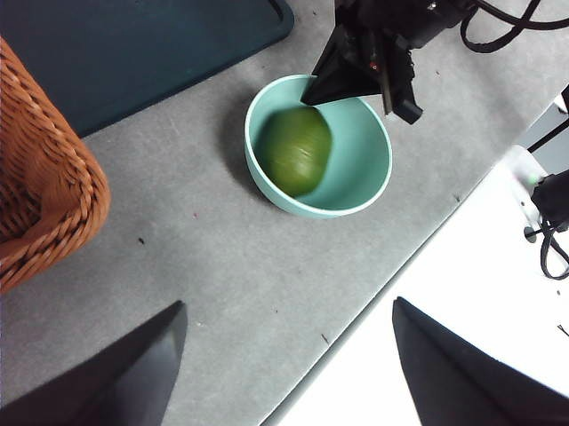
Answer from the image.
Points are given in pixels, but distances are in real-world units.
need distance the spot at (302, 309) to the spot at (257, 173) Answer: 11.4 cm
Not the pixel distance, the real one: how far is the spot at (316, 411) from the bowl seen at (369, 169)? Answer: 19.0 cm
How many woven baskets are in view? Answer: There is one woven basket in view.
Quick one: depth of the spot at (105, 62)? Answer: 30.8 cm
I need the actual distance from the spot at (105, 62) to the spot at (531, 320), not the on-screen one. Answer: 46.4 cm
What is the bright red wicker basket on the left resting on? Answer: The wicker basket is brown rather than bright red, and it rests on a grey surface.
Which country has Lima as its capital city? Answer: Peru
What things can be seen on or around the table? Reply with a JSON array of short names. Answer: ["wicker basket", "dark tray", "pale teal bowl", "green rounded object", "black robot gripper", "black cable"]
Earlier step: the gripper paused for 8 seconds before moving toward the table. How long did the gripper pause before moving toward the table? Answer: 8 seconds
